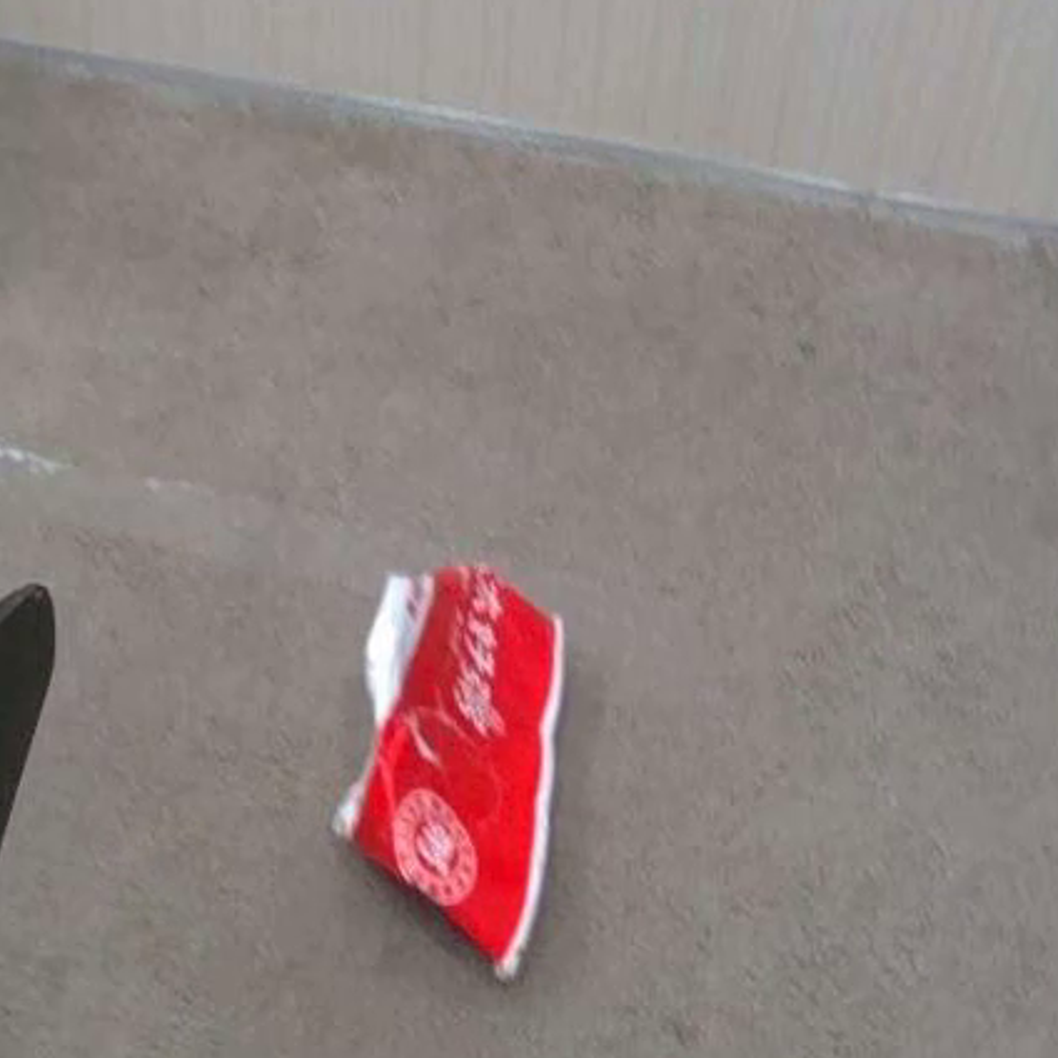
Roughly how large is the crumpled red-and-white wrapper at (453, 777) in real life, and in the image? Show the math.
Physical size: about 15.1 cm
Edges: (431, 905), (490, 571)
Size in pixels = sqrt((490 - 431)^2 + (905 - 571)^2) = 339 px
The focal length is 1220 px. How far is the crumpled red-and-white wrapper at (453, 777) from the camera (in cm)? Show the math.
Distance = focal length * physical size / size in pixels = 1220 * 15.1 / 339 = 54.3 cm
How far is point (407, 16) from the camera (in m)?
0.96
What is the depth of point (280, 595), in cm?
65.4
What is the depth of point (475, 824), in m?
0.53
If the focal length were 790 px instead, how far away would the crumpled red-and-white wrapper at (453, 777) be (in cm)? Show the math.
Distance = focal length * physical size / size in pixels = 790 * 15.1 / 339 = 35.2 cm
